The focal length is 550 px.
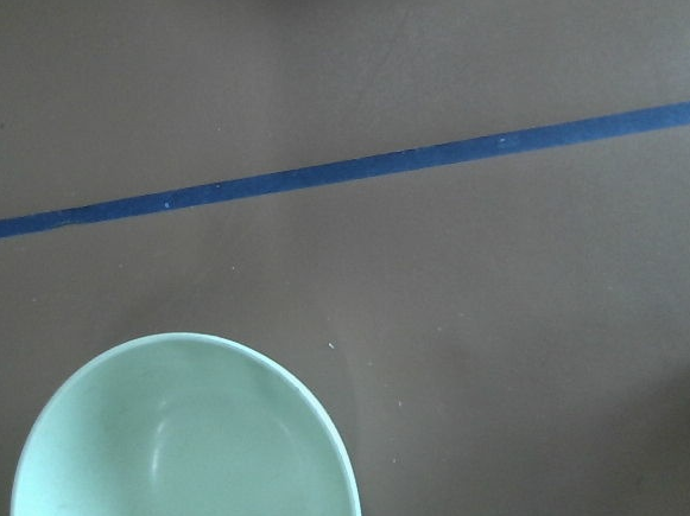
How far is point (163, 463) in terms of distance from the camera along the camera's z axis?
0.829 feet

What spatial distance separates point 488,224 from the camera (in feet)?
0.811

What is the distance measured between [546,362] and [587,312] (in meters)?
0.027

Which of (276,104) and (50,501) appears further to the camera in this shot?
(276,104)

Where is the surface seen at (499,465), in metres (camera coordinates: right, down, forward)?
(0.066, 0.089, 0.236)

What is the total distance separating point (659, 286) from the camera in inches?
9.17

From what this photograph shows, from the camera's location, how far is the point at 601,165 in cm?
24.2

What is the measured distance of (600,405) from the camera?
23.2 cm

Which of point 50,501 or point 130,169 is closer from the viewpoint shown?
point 50,501

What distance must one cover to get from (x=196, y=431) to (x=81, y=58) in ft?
0.671

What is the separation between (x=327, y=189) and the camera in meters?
0.261

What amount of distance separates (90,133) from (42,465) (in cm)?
16.3

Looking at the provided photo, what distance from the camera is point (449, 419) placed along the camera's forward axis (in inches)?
9.49

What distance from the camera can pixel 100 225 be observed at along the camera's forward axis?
279 mm

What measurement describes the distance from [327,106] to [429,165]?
0.190ft

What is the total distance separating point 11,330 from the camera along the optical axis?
0.282 meters

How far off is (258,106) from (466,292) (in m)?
0.135

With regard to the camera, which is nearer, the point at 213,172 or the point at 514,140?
the point at 514,140

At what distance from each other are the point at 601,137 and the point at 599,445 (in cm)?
13.2

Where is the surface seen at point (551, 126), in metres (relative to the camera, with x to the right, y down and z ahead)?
(0.093, -0.059, 0.247)

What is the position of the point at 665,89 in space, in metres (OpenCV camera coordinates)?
(0.140, -0.074, 0.241)
